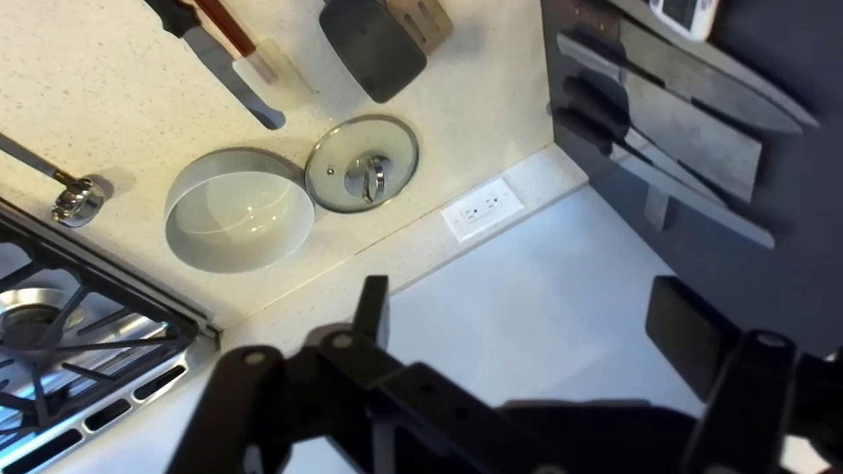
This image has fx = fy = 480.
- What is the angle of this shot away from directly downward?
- 55 deg
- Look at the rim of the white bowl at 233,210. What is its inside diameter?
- 165 millimeters
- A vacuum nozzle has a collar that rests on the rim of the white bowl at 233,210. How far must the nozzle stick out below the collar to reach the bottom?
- 43 millimeters
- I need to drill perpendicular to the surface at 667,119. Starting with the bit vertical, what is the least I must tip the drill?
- 88 deg
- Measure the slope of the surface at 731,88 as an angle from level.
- 88 deg
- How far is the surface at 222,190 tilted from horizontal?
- 2 deg
